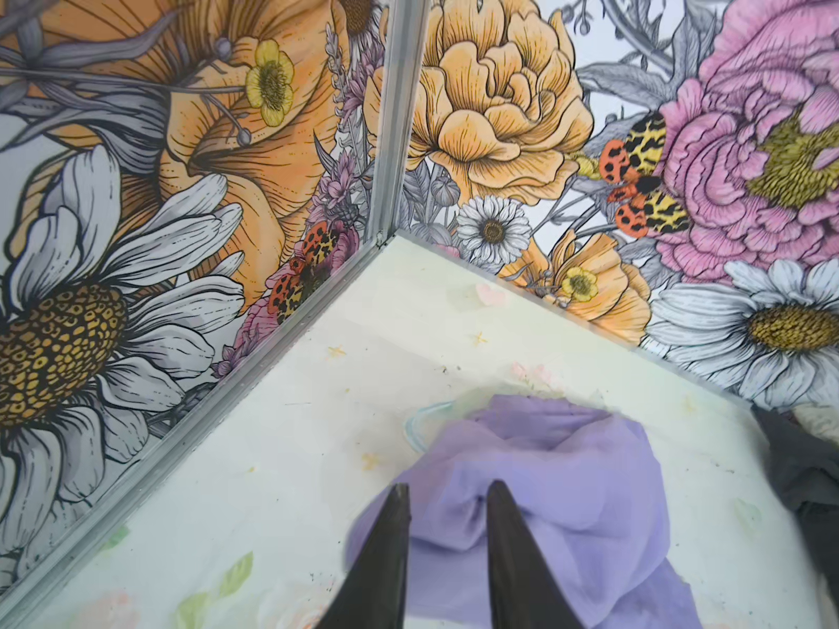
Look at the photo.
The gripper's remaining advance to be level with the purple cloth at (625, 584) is 4 in.
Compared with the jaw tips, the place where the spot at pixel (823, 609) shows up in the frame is lower.
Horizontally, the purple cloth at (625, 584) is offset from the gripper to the right.
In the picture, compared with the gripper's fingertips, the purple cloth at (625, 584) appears lower.
